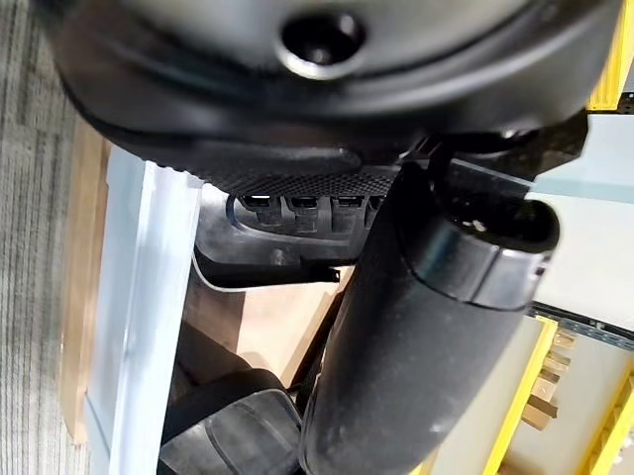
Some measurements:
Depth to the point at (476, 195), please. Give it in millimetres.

Maybe 63 mm.

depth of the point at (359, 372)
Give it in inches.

That's 3.1 in.

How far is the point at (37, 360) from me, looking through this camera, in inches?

Roughly 20.8 in.

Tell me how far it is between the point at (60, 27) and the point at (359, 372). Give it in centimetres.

Close to 8.6 cm.

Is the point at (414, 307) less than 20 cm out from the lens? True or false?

True.

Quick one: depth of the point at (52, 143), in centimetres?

Depth: 46.2 cm.

